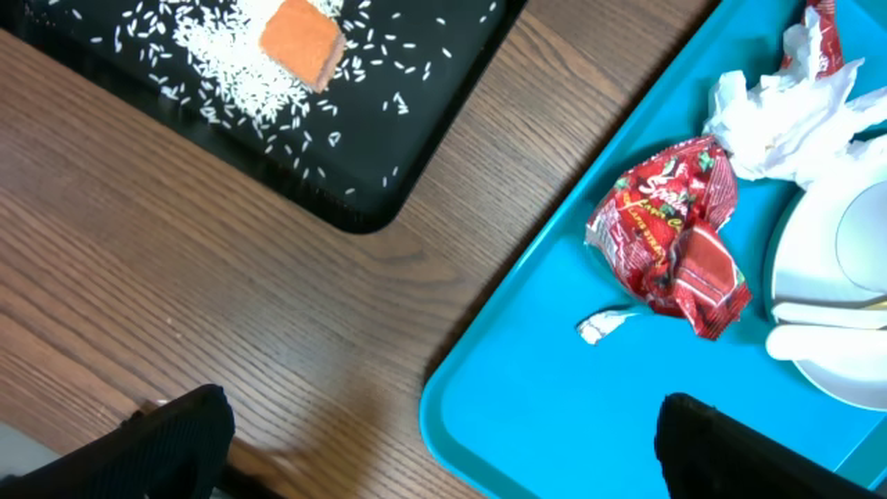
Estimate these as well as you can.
A grasp on the red wrapper at pixel x=660, y=215 requires a jaw opening of about 4.4 inches.
The range from the camera to the white plate at pixel x=811, y=282 is 11.8 inches.
The red wrapper at pixel x=660, y=215 has a depth from the camera of 10.9 inches.
The black tray at pixel x=352, y=189 appears at a camera distance of 11.3 inches.
